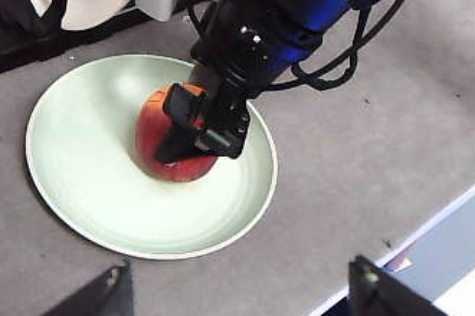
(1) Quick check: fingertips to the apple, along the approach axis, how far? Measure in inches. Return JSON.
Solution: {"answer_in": 14.0}
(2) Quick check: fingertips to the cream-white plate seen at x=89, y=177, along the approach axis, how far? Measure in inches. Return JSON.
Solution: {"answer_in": 14.0}
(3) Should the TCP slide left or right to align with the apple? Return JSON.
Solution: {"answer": "left"}
